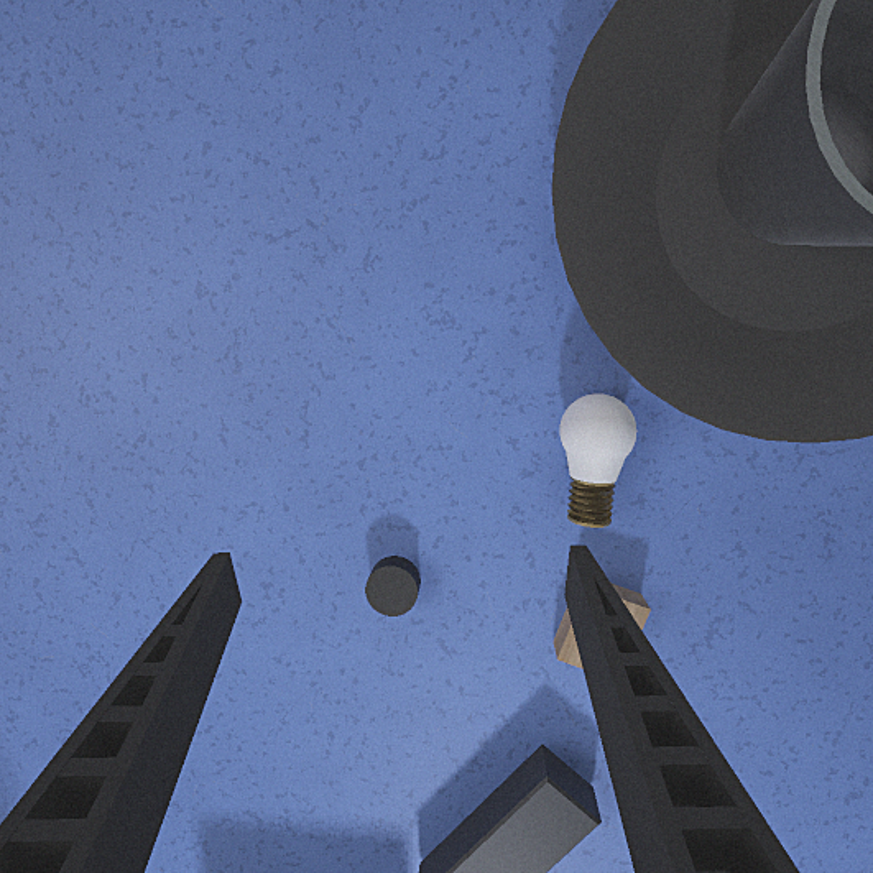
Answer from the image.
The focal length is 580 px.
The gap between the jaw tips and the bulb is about 10 cm.
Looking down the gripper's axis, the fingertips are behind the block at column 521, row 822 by 2 cm.
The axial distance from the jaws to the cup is 6 cm.
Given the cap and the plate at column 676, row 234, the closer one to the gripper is the cap.
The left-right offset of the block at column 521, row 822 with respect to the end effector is 4 cm right.
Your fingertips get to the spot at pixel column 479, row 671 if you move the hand 3 cm right, 12 cm down and 6 cm forward.
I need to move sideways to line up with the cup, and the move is 10 cm right.
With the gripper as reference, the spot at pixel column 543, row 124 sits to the right.
